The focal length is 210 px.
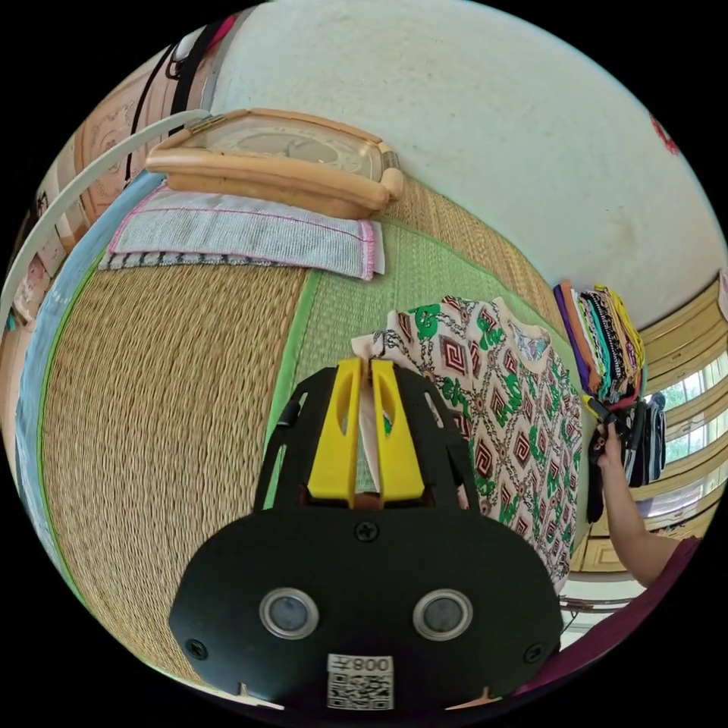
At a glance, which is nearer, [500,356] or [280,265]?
[280,265]

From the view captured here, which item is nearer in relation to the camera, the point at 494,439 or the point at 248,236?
the point at 248,236

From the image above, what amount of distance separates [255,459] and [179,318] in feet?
0.59

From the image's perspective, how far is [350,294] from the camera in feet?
0.94

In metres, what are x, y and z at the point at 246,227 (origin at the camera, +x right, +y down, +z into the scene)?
(-0.156, -0.186, 0.214)

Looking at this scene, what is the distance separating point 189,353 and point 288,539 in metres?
0.23

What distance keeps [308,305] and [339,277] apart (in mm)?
70

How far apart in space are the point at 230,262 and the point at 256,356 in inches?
5.36

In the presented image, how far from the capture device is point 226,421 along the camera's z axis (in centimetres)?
18.3

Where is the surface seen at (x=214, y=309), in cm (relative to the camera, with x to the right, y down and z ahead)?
(-17.6, -7.0, 20.4)

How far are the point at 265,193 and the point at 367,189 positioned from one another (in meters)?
0.16

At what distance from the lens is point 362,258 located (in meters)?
0.29

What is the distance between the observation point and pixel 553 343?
610 millimetres

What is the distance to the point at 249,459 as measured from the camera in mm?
181

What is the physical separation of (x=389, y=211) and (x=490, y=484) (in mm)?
568

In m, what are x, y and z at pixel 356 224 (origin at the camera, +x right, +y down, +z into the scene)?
(-0.018, -0.241, 0.305)

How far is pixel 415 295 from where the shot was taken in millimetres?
337

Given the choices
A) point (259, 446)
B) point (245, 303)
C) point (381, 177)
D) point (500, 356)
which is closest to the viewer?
point (259, 446)

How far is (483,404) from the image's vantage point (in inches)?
12.77

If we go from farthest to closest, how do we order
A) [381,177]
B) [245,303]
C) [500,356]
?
[500,356]
[381,177]
[245,303]

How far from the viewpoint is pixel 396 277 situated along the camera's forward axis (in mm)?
333

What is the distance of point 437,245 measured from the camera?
0.42m
